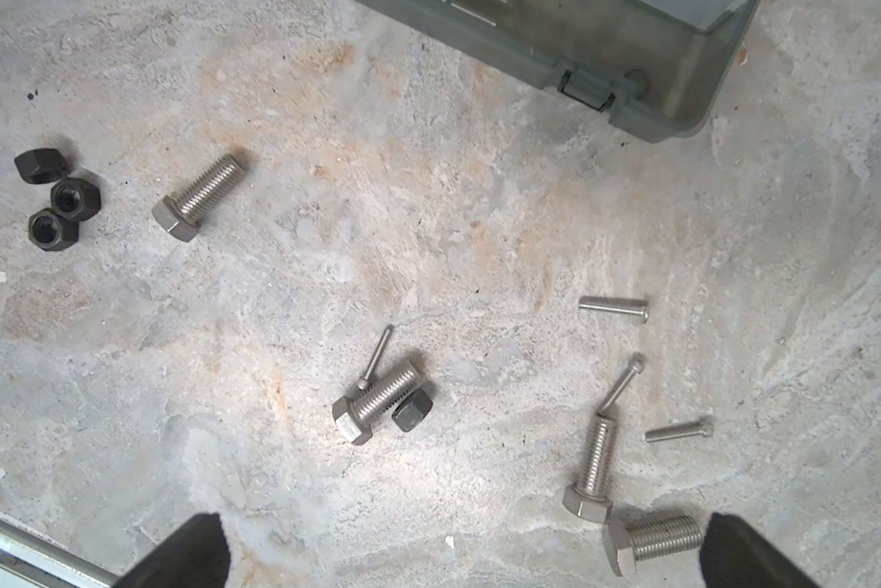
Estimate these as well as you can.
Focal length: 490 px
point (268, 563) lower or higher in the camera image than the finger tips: lower
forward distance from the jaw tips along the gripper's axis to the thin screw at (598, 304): 16.8 cm
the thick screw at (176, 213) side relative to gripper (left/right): left
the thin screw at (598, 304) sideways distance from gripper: right: 7.8 cm
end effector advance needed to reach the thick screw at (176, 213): 18.9 cm
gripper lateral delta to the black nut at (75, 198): left: 22.3 cm
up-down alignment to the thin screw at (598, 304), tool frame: down: 5.3 cm
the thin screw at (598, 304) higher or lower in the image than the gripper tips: higher
